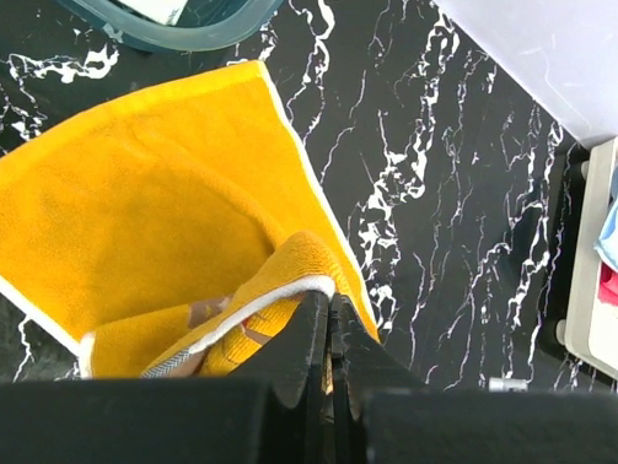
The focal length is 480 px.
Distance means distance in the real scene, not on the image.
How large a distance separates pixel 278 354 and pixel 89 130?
0.27 metres

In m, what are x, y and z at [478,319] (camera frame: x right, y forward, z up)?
(0.177, 0.487, -0.092)

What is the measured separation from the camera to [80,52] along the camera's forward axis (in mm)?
324

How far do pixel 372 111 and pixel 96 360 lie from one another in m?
0.31

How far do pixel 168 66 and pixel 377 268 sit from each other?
0.769ft

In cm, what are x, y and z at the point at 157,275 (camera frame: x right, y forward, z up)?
(-10.2, 32.8, -3.0)

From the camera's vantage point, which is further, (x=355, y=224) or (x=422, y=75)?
(x=422, y=75)

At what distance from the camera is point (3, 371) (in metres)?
0.28

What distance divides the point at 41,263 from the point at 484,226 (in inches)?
16.21

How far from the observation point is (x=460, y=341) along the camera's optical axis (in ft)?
1.54

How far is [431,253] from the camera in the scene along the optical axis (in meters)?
0.46

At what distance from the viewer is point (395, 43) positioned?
1.546 ft

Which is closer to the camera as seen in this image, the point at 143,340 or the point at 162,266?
the point at 143,340

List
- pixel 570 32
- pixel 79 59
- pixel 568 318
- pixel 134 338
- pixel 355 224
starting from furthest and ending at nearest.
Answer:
1. pixel 568 318
2. pixel 570 32
3. pixel 355 224
4. pixel 79 59
5. pixel 134 338

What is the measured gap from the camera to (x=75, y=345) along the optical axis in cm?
29.9

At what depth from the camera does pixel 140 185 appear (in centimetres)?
32.4

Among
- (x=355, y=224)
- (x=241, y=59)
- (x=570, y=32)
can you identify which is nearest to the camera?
(x=241, y=59)

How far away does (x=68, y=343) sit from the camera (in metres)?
0.30

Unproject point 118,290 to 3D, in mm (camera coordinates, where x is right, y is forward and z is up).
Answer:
(-123, 315, -38)

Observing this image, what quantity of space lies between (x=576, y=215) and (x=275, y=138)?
0.44 metres

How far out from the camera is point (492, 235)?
1.683 feet

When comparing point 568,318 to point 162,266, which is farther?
point 568,318

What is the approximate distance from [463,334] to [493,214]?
0.14 metres
